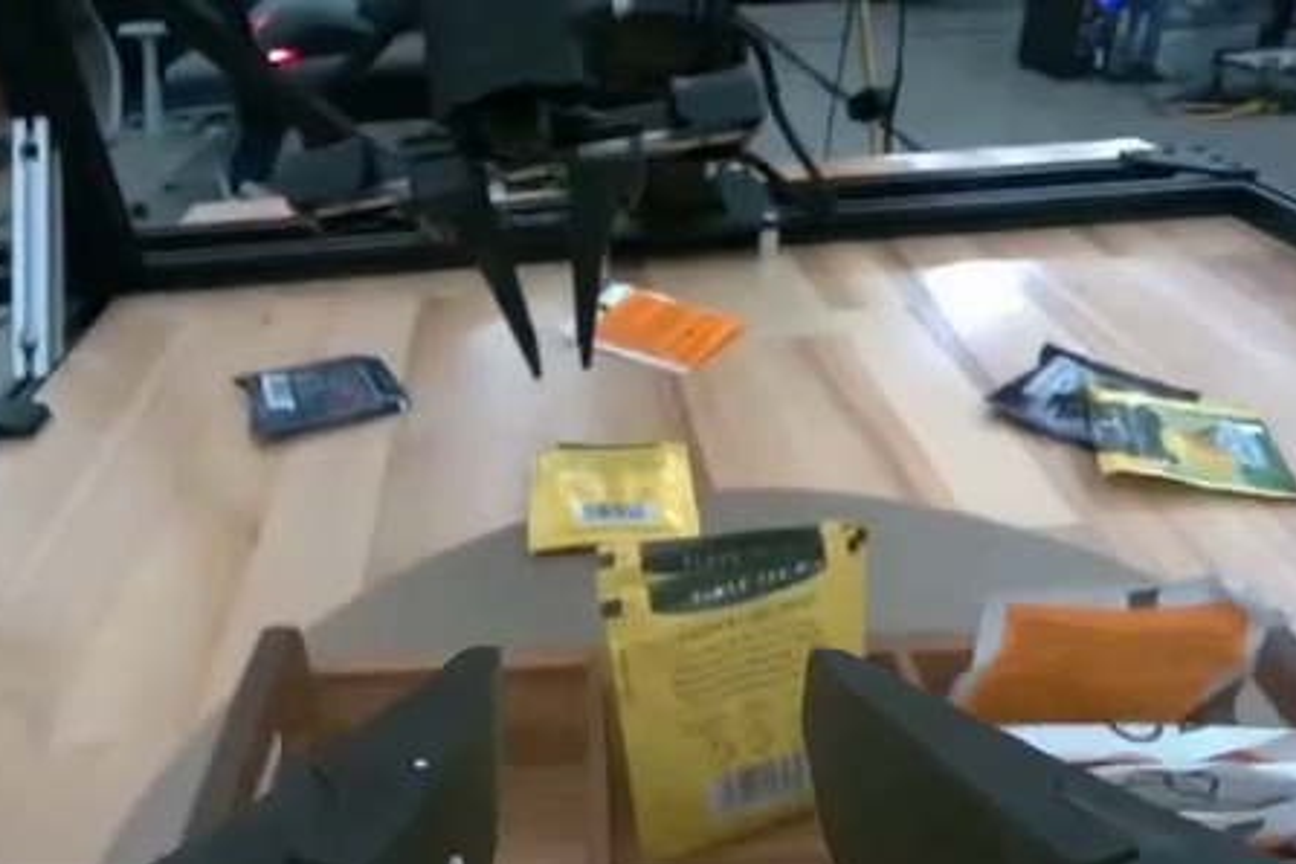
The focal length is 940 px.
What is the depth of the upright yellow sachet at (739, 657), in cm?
24.5
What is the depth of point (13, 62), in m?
0.51
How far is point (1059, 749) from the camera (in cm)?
18.2
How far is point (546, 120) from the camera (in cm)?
34.0
